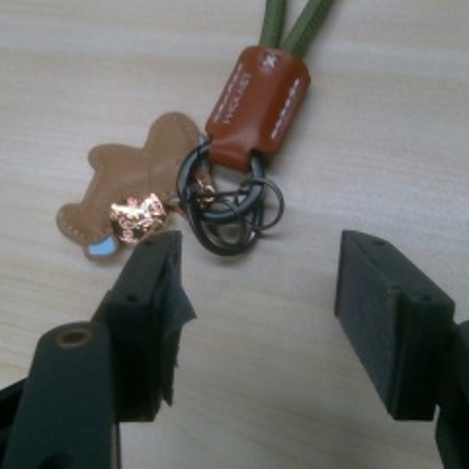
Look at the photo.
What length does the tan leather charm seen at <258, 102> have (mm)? It's about 41 millimeters long.
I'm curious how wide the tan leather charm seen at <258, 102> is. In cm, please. Just about 2.3 centimeters.
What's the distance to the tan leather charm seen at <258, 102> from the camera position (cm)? It's roughly 13.4 centimeters from the lens.
